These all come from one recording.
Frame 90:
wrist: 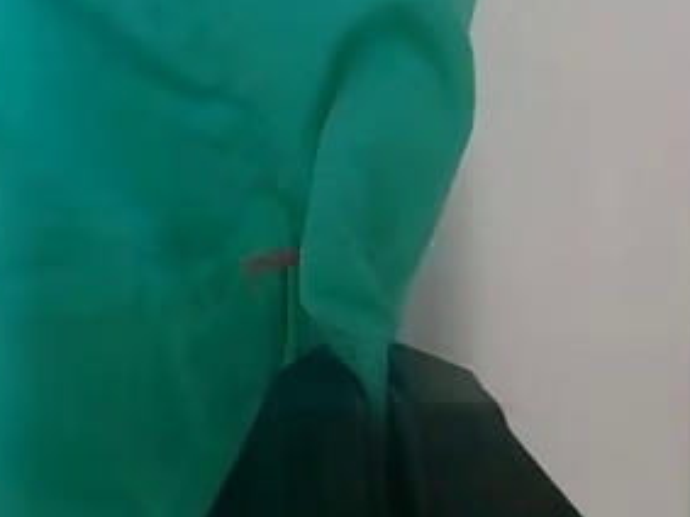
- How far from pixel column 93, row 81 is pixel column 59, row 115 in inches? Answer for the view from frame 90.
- Around 0.2 in
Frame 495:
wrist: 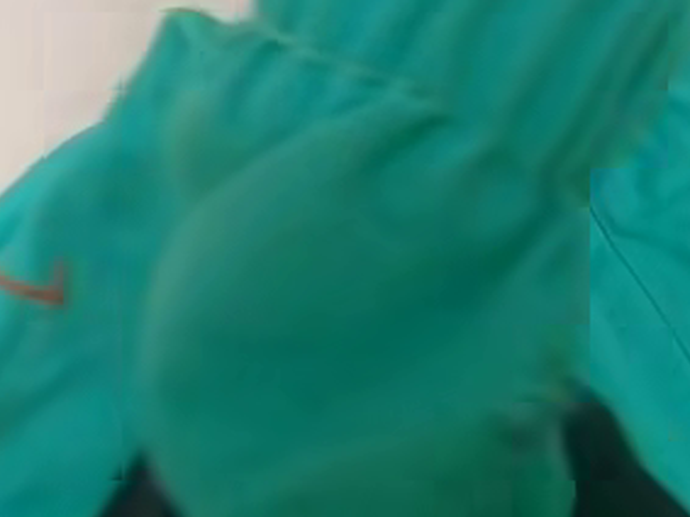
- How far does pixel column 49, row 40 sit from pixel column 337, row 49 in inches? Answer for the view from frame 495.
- Around 8.8 in
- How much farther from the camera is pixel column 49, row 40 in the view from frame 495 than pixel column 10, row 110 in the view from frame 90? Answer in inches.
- 6.3 in
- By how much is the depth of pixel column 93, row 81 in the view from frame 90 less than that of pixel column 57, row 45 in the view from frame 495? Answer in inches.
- 6.2 in
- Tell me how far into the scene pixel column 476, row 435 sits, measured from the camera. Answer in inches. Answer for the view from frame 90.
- Around 3.0 in
